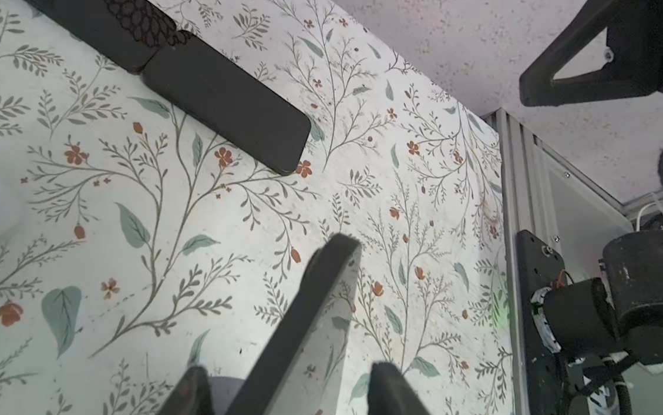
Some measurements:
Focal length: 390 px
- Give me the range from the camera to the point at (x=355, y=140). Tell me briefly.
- Measured from the camera, the point at (x=355, y=140) is 41.3 centimeters away.
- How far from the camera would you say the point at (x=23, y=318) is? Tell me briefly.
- Relative to the camera, the point at (x=23, y=318) sits at a depth of 20.5 centimeters.
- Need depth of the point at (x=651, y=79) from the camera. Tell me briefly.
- The point at (x=651, y=79) appears at a camera distance of 20.3 centimeters.
